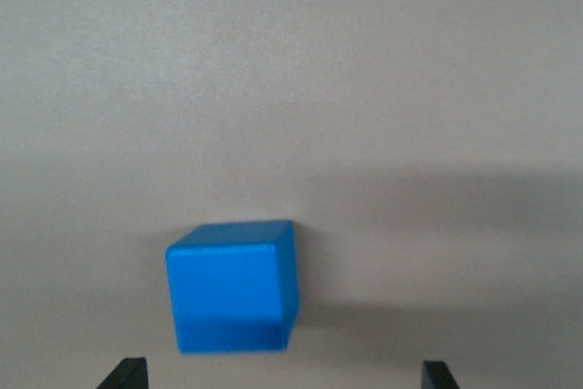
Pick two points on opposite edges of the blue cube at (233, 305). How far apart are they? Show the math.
True size ~ 6.1 cm
Endpoints: (229, 223), (236, 352)
Apparent size = sqrt((236 - 229)**2 + (352 - 223)**2) = 129 px
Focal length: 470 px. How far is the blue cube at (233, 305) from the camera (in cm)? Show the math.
Distance from the camera = focal length * true size / apparent size = 470 * 6.1 / 129 = 22.2 cm
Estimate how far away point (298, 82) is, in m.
0.23
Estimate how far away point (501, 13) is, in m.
0.22
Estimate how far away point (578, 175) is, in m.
0.23
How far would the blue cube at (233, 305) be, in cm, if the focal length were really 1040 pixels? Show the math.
Distance from the camera = focal length * true size / apparent size = 1040 * 6.1 / 129 = 49.2 cm
